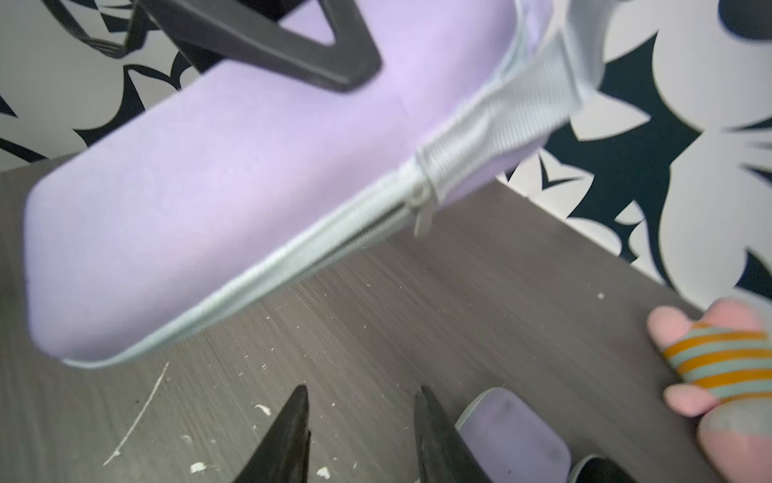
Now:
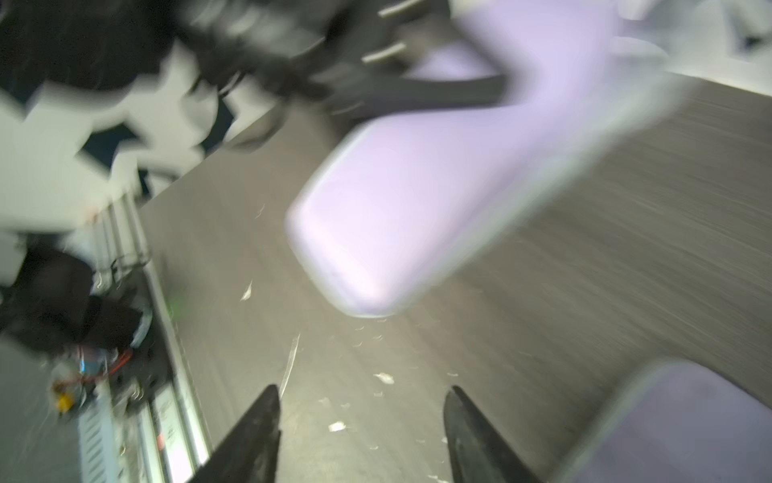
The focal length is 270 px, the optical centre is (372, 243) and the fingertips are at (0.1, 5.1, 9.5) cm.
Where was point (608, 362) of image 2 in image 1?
[455, 392]
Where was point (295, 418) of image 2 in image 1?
[141, 461]
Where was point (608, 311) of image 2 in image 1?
[460, 351]
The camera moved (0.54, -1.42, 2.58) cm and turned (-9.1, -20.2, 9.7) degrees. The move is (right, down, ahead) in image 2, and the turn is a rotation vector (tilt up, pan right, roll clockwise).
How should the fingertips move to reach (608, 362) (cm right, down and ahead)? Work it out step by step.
In image 1: (455, 392)
Lens distortion: small, but non-square pixels can throw off triangulation
Depth ~ 22.3 cm
Right of the camera ~ 19.6 cm
Down from the camera ~ 9.2 cm
From the fingertips = (right, down, depth) - fingertips = (19.6, 9.2, 22.3) - (0.1, 5.1, 9.5) = (19.5, 4.1, 12.8) cm
Would the fingertips close on that exact spot? no
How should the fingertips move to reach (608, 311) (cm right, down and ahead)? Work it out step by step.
In image 1: (460, 351)
Lens distortion: small, but non-square pixels can throw off triangulation
Depth ~ 23.9 cm
Right of the camera ~ 21.0 cm
Down from the camera ~ 5.6 cm
From the fingertips = (right, down, depth) - fingertips = (21.0, 5.6, 23.9) - (0.1, 5.1, 9.5) = (20.9, 0.5, 14.4) cm
Would the fingertips close on that exact spot? no
